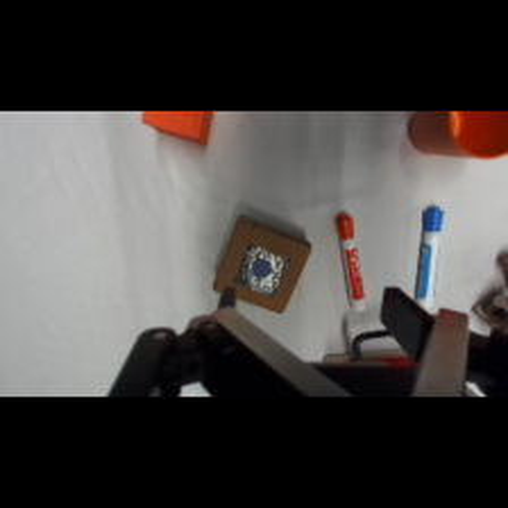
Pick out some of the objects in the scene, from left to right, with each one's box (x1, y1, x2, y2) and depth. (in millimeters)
- brown square box: [213, 218, 311, 313]; 297 mm
- red marker: [336, 213, 367, 311]; 322 mm
- orange cup: [408, 111, 508, 159]; 286 mm
- blue marker: [415, 206, 444, 308]; 334 mm

